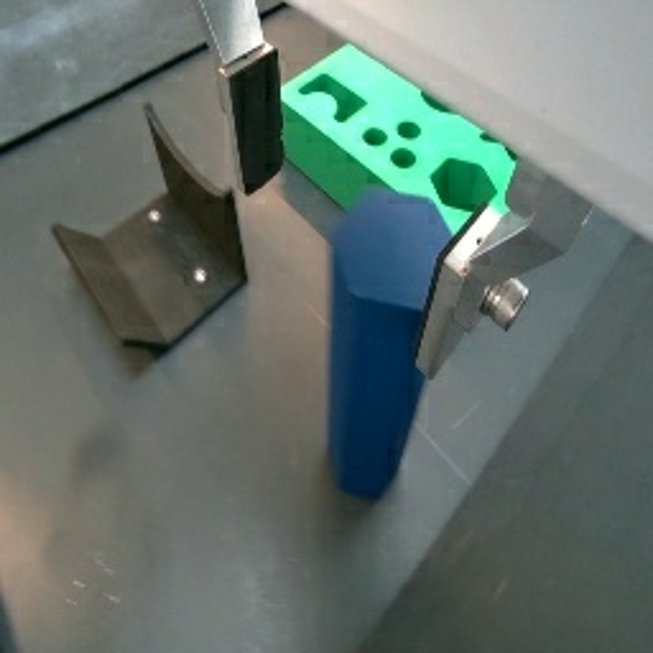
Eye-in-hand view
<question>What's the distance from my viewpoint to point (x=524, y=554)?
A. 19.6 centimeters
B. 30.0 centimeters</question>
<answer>A</answer>
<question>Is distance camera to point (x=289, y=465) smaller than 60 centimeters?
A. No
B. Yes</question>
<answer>B</answer>
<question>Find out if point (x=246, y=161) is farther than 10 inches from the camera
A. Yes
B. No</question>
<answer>B</answer>
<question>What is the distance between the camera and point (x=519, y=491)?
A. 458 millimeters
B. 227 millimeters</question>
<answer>B</answer>
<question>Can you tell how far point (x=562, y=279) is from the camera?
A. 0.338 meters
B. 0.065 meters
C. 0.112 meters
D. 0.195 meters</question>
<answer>A</answer>
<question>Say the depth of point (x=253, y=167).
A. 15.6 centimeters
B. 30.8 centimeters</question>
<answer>A</answer>
